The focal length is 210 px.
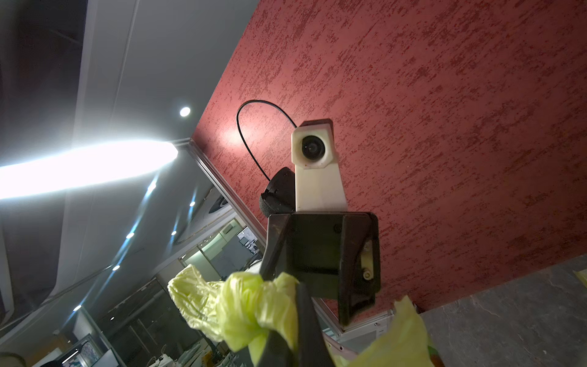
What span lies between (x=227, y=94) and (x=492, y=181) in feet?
2.569

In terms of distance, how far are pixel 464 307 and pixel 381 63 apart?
598 millimetres

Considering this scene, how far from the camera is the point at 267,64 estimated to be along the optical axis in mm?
631

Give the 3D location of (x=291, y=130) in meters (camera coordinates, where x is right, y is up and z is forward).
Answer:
(0.005, 0.146, 0.657)

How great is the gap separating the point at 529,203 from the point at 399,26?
1.571 ft

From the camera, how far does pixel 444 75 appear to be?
46.7 centimetres

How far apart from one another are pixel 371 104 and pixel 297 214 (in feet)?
1.529

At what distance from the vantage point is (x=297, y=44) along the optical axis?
57.9 centimetres

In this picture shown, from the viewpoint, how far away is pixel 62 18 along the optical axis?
1391 millimetres

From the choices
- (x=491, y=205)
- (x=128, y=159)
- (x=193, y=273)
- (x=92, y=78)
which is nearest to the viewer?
(x=193, y=273)

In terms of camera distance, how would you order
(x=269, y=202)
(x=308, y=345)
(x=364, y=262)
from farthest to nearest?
(x=269, y=202) → (x=364, y=262) → (x=308, y=345)

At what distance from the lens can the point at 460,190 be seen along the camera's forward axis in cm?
51.3

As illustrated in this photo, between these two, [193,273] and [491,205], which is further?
[491,205]

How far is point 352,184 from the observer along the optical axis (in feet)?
2.045

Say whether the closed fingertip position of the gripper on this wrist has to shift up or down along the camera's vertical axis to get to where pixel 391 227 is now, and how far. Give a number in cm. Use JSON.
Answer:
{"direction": "down", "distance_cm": 7.9}

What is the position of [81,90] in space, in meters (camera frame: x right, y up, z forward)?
(-1.550, 0.617, 1.529)

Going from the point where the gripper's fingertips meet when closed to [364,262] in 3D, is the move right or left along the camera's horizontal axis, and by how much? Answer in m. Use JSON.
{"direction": "right", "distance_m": 0.059}

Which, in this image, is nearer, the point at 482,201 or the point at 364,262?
the point at 364,262

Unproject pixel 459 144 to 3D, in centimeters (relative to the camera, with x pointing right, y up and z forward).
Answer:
(40.4, 7.8, 48.8)

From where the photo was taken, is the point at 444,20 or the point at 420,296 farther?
the point at 420,296

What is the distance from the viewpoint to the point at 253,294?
8.2 cm

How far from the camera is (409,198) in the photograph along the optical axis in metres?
0.566

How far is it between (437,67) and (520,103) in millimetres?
174

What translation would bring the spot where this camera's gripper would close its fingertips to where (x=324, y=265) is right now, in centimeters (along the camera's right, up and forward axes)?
(3.0, -2.1, 8.9)

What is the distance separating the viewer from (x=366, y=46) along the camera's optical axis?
0.513m

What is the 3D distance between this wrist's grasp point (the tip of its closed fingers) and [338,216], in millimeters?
92

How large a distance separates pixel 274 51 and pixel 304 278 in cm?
61.3
